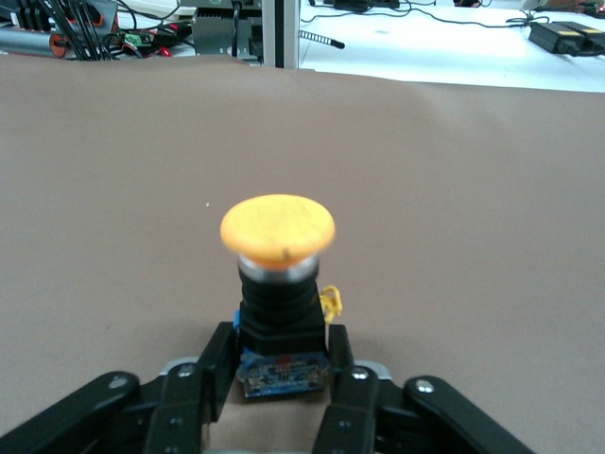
camera proximity the surface at (x=287, y=19) vs the surface at (x=129, y=168) = the surface at (x=129, y=168)
range delta the surface at (x=288, y=157) minus the surface at (x=247, y=314) = 16.6 cm
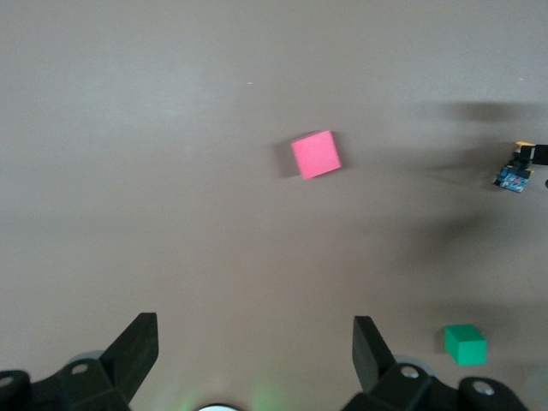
camera proximity the surface at (x=499, y=315) vs the surface at (x=204, y=68) = the surface at (x=204, y=68)
